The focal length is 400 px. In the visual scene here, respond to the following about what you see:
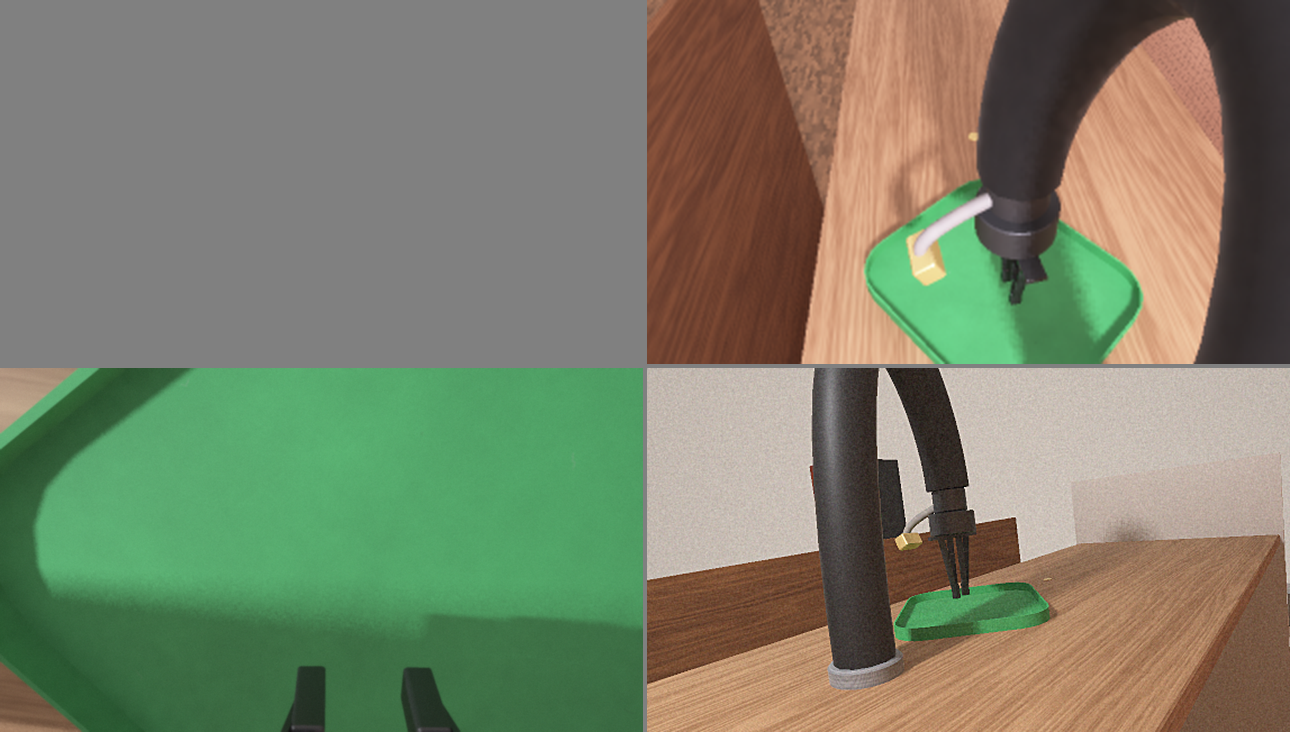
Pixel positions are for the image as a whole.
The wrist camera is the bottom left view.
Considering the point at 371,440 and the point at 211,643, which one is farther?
the point at 211,643

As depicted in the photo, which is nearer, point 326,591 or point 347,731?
point 326,591

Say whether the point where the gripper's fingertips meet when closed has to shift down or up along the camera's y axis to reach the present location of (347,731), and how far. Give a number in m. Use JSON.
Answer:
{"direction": "down", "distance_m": 0.039}

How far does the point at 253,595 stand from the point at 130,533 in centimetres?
4.7

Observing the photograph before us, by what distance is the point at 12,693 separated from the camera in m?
0.182

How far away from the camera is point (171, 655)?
0.162m

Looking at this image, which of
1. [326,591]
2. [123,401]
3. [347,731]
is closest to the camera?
[123,401]

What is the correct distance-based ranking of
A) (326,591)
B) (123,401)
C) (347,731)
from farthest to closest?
(347,731), (326,591), (123,401)

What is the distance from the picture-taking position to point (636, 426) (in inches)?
4.46

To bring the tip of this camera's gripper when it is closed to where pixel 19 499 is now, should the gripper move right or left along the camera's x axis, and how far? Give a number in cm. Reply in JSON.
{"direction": "left", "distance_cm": 11.4}

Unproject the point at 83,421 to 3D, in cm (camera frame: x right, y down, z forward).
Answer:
(-7.2, -3.9, 12.3)

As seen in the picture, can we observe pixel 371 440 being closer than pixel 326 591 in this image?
Yes

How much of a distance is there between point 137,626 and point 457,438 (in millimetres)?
133

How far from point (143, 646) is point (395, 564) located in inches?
4.11

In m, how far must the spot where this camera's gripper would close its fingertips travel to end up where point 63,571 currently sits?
0.114

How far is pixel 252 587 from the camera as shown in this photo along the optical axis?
0.476 feet

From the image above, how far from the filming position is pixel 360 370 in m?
0.111

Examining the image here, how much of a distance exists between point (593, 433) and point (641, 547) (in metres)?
0.043

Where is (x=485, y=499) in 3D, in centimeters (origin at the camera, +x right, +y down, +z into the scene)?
(5.1, -1.6, 12.5)

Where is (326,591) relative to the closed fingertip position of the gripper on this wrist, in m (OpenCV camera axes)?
(-0.011, -0.024, 0.025)

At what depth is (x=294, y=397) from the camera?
0.116 metres

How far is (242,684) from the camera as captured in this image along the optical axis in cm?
16.6

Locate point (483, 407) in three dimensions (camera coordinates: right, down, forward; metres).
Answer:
(0.046, -0.040, 0.114)

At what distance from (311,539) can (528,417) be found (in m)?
0.073

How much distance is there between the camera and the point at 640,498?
0.122m

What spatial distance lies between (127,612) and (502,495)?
13.8 centimetres

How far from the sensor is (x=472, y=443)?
0.387 ft
